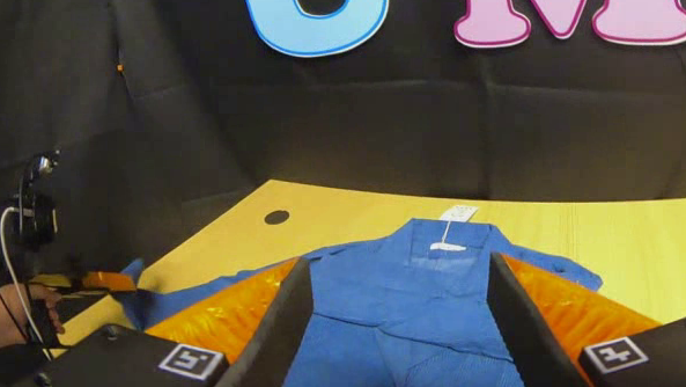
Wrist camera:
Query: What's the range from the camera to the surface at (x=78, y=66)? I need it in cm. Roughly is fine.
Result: 84 cm
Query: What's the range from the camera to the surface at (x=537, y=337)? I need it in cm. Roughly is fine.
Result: 9 cm
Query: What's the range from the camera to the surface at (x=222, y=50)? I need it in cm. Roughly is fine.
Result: 75 cm
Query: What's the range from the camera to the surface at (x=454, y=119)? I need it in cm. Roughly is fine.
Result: 61 cm
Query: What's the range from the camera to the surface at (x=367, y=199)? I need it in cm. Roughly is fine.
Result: 80 cm
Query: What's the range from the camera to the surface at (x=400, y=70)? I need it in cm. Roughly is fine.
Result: 60 cm
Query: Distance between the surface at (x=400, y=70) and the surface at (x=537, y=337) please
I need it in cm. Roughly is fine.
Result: 58 cm
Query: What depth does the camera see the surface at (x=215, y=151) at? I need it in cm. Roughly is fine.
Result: 96 cm
